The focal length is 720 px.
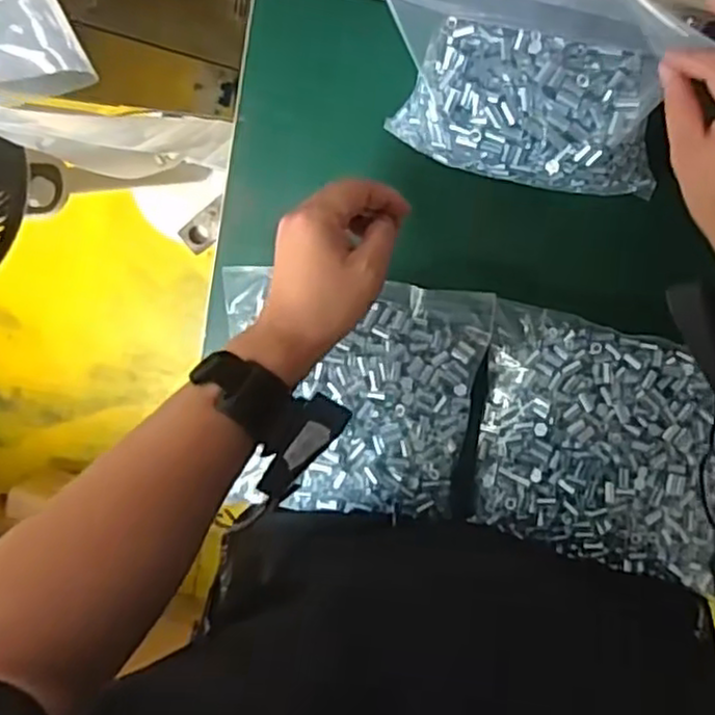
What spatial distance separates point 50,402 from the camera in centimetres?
159.0

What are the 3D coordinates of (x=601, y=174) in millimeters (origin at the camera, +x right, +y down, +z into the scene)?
(179, -134, 490)

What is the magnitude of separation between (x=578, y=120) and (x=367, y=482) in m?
0.339

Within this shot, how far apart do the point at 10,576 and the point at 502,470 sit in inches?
14.02

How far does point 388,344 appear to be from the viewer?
2.009ft

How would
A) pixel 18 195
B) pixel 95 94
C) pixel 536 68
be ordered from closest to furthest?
pixel 536 68, pixel 95 94, pixel 18 195

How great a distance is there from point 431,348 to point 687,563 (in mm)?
277

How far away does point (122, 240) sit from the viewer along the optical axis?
1.392 m

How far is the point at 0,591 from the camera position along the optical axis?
16.56 inches

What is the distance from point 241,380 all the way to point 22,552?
0.454 feet

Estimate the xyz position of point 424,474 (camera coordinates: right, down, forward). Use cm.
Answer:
(6.3, 9.5, 63.0)

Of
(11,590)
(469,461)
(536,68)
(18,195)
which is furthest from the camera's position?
(18,195)

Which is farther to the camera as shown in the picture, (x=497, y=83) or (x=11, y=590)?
(x=497, y=83)

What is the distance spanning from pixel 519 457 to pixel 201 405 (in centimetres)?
27.7

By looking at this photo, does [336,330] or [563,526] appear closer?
[336,330]

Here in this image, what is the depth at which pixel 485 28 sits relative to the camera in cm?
47.8

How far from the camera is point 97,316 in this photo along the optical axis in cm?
149.3

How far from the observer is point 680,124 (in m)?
0.400

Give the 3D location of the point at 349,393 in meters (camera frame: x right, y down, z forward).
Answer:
(0.000, 0.026, 0.614)

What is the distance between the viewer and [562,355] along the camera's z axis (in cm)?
58.1

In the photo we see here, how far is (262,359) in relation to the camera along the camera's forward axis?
46.9 cm

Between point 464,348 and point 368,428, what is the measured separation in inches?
4.04

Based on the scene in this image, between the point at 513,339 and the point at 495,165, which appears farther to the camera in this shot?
the point at 513,339
